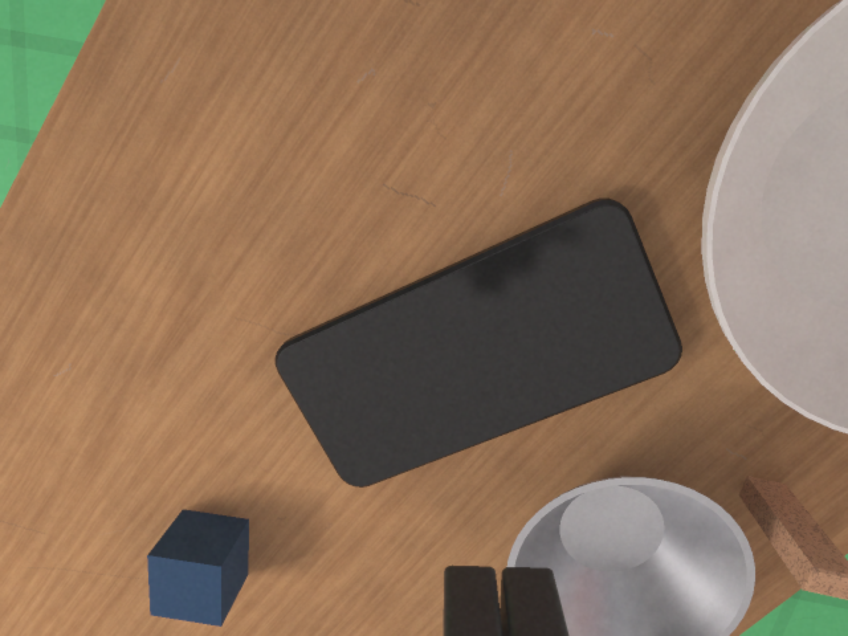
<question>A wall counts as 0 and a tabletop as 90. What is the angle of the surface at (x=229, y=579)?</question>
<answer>0 degrees.</answer>
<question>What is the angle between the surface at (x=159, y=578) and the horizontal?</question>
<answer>0 degrees.</answer>
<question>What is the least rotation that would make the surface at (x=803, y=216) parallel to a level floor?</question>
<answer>0 degrees.</answer>
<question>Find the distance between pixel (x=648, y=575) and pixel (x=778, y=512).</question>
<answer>6 centimetres.</answer>
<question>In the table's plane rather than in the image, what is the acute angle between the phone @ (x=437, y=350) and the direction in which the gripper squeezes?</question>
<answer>26 degrees.</answer>
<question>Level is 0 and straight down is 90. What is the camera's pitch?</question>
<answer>71 degrees.</answer>
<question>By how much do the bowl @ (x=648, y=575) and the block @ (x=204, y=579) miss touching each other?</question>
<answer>11 centimetres.</answer>
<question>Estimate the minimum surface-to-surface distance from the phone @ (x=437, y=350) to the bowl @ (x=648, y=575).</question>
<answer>3 centimetres.</answer>
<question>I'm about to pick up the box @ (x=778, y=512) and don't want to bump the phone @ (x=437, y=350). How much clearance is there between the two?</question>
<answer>6 centimetres.</answer>
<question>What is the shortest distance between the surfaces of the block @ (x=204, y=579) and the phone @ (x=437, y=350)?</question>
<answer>5 centimetres.</answer>
